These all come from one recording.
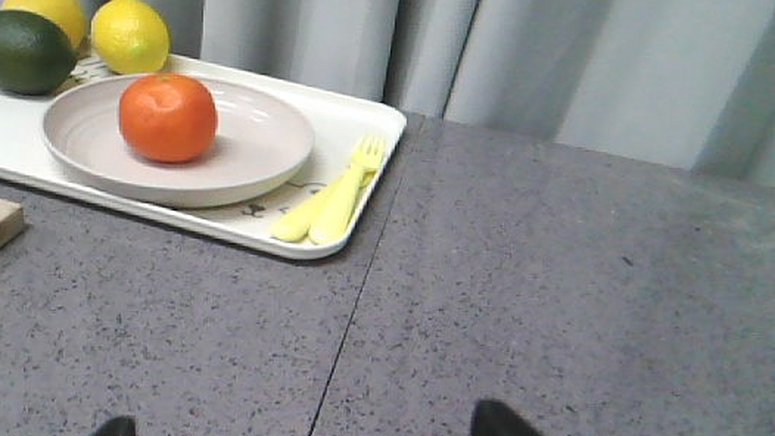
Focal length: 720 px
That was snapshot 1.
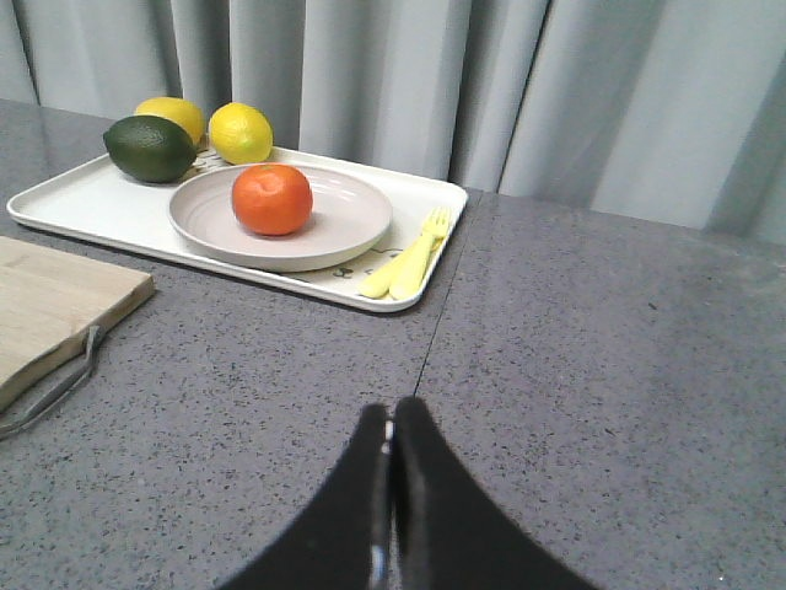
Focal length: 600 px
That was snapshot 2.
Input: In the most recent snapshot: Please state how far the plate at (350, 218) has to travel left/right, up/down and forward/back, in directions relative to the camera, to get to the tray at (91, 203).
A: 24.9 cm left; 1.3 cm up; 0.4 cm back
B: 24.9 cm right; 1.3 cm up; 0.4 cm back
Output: A
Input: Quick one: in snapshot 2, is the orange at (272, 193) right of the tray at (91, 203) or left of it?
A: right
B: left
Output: A
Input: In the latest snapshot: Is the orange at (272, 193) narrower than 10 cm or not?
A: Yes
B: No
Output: A
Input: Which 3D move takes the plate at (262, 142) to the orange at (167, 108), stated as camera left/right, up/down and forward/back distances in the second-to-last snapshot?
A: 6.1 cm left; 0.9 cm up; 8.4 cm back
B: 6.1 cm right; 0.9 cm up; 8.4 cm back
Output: A
